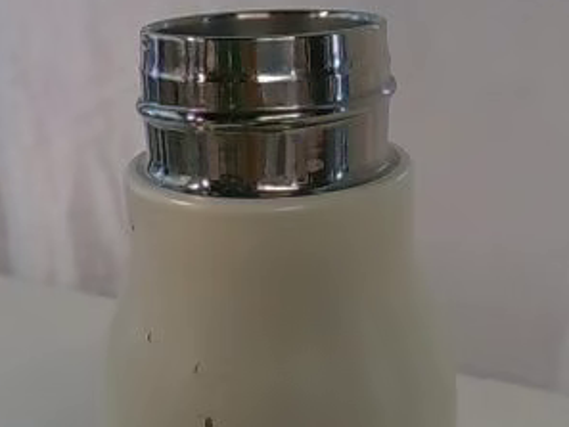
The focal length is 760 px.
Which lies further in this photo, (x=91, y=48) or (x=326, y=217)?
(x=91, y=48)

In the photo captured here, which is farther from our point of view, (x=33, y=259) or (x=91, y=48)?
(x=33, y=259)

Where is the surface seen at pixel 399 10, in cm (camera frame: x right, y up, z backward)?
(6.8, 12.1, -46.8)

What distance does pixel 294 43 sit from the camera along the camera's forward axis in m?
0.111

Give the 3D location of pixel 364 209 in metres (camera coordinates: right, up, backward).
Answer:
(0.012, 0.000, -0.118)

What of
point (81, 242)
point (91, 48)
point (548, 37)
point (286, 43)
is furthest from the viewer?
point (81, 242)

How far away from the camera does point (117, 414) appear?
134 mm

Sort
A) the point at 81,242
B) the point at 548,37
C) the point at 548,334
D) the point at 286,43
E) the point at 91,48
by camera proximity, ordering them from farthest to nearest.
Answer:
the point at 81,242 > the point at 91,48 > the point at 548,334 > the point at 548,37 > the point at 286,43

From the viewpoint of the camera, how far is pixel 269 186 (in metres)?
0.114

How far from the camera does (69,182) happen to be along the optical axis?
643 millimetres

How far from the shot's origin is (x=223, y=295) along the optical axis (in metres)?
0.116

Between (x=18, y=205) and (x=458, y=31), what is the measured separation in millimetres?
425

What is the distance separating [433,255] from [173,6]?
25.1 centimetres

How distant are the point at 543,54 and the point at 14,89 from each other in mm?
425

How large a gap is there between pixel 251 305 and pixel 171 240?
0.016 meters

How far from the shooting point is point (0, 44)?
0.631 meters

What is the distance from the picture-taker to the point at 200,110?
0.114 m

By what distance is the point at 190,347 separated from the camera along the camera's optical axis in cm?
12.0

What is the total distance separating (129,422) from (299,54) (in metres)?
0.070

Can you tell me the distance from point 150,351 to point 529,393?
1.211 ft

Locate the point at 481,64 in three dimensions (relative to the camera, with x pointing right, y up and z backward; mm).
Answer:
(114, 86, -454)

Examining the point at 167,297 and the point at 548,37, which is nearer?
the point at 167,297

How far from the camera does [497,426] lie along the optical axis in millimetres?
412
